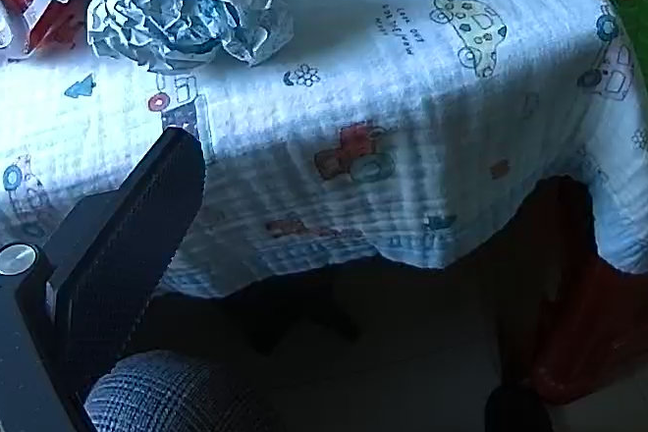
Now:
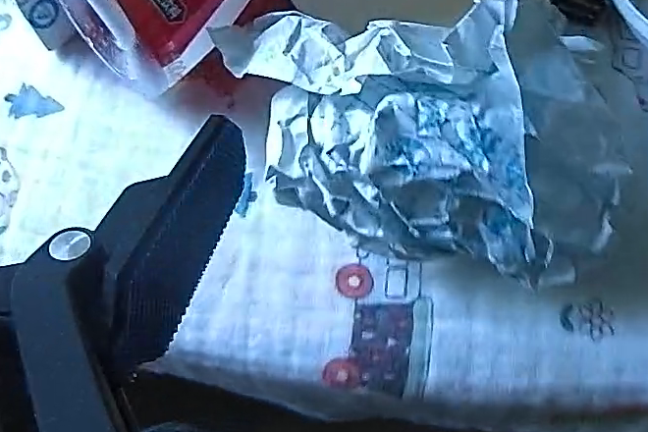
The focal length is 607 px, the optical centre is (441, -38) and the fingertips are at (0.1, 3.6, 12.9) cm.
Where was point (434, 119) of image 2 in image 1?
out of view
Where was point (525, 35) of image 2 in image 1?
out of view
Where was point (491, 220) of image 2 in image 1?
[203, 8]
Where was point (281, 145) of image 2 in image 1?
[93, 21]
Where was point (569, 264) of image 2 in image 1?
[263, 29]
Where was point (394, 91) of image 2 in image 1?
out of view
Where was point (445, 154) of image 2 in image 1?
out of view
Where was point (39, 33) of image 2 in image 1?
out of view
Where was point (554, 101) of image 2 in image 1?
out of view
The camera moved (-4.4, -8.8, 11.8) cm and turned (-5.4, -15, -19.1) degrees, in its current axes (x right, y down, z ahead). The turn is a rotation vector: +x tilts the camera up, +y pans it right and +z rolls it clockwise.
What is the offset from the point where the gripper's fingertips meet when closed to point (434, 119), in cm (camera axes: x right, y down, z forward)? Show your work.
Match in image 1: out of view, so can't triangulate
Depth ≈ 13.7 cm
Right of the camera = (x − centre x) × depth ÷ focal length = (434 − 441) × 13.7 ÷ 607 = -0.2 cm
Down from the camera = (y − centre y) × depth ÷ focal length = (119 − (-38)) × 13.7 ÷ 607 = 3.5 cm
From the fingertips = (right, down, depth) − fingertips = (-0.2, 3.5, 13.7) − (0.1, 3.6, 12.9) = (-0.3, -0.1, 0.8) cm
Would the fingertips close on that exact spot? maybe
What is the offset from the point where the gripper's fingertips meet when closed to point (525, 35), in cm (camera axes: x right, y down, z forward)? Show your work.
Match in image 1: out of view, so can't triangulate
Depth ≈ 15.3 cm
Right of the camera = (x − centre x) × depth ÷ focal length = (525 − 441) × 15.3 ÷ 607 = 2.1 cm
Down from the camera = (y − centre y) × depth ÷ focal length = (35 − (-38)) × 15.3 ÷ 607 = 1.8 cm
From the fingertips = (right, down, depth) − fingertips = (2.1, 1.8, 15.3) − (0.1, 3.6, 12.9) = (2.0, -1.8, 2.4) cm
Would the fingertips close on that exact spot? no
